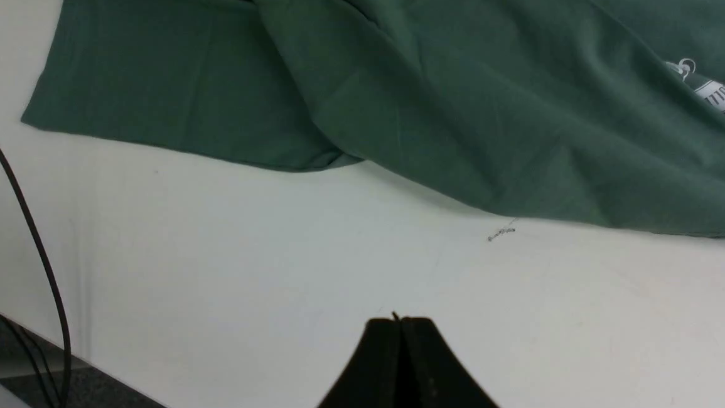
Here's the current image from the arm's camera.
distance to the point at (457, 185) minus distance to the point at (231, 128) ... -6.4 cm
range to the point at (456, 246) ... 35.0 cm
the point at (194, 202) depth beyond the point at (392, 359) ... 32.7 cm
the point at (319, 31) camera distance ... 38.9 cm
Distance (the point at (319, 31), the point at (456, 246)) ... 17.2 cm
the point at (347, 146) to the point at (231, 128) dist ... 9.4 cm
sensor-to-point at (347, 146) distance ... 37.2 cm
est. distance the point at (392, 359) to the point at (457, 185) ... 26.4 cm
